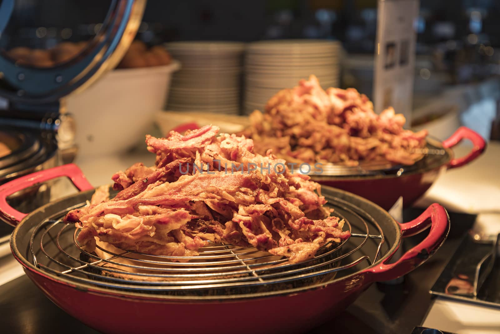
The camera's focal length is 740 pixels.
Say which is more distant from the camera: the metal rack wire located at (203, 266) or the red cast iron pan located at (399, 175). the red cast iron pan
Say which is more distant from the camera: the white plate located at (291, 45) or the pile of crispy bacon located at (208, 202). the white plate
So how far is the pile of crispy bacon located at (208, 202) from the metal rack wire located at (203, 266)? 0.056m
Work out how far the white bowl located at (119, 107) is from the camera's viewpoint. 1.128m
